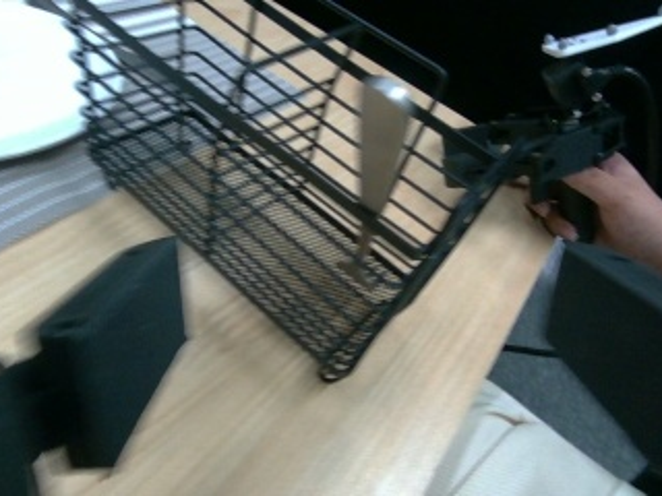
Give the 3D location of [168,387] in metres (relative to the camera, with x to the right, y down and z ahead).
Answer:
(-0.082, 0.070, 0.224)

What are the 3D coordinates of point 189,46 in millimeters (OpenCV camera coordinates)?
(-137, -196, 432)

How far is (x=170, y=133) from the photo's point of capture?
343 millimetres

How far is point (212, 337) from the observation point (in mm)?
248

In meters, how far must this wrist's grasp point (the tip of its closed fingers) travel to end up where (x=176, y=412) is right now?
0.152

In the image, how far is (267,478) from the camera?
0.210 meters

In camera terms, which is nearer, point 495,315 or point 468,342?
point 468,342

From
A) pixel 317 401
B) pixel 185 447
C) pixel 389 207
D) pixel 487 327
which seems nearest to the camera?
pixel 185 447

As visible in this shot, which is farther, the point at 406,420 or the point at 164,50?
the point at 164,50

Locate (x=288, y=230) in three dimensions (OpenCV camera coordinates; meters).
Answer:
(-0.030, -0.012, 0.315)

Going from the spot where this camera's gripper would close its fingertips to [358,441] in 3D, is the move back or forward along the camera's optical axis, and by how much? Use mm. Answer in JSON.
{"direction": "forward", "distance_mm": 120}

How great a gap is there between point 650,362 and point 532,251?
325mm

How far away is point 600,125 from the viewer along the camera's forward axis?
0.319 metres

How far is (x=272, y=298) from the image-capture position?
276 millimetres

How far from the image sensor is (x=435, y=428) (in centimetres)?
24.9

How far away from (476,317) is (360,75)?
0.601 feet

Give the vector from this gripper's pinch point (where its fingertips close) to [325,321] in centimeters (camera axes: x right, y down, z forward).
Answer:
(-1.1, 3.8, 16.4)

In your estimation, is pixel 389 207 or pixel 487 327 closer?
pixel 487 327

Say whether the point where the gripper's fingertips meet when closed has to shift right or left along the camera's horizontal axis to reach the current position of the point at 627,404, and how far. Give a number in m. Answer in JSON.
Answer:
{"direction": "right", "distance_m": 0.041}

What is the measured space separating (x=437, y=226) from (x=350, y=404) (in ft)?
0.577

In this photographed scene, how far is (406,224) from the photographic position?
1.166 feet

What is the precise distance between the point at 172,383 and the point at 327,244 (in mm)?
140

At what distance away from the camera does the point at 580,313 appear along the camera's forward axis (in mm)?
85

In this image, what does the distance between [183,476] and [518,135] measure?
1.151 ft

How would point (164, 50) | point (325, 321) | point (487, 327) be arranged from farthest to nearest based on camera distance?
point (164, 50), point (487, 327), point (325, 321)

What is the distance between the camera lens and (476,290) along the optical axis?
0.326 meters

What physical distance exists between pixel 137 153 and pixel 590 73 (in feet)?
1.044
